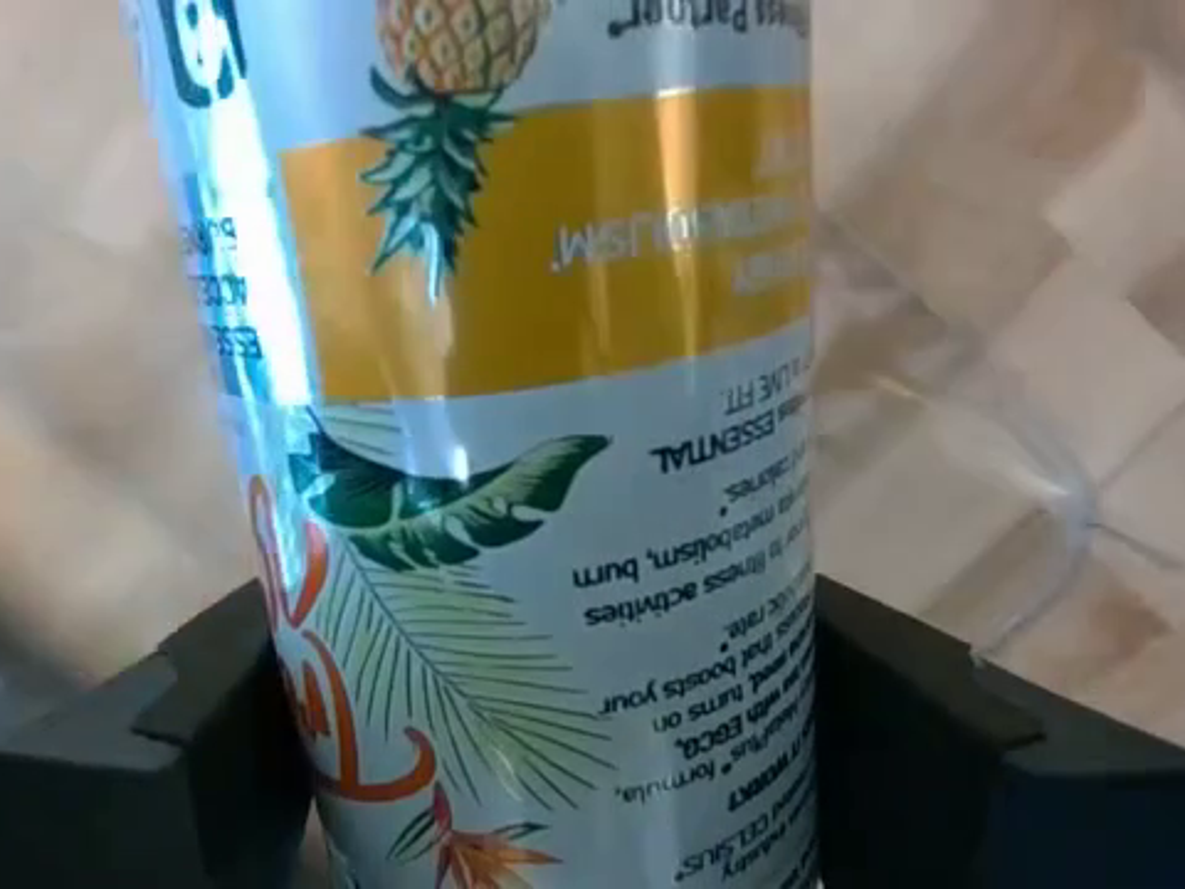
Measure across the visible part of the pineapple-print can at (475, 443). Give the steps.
Actual span: about 5.1 cm
Opposite edges: (237, 446), (804, 441)
Span in the image = sqrt((804 - 237)^2 + (446 - 441)^2) = 567 px
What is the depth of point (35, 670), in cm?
20.5
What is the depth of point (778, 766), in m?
0.076
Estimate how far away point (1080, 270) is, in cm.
15.8
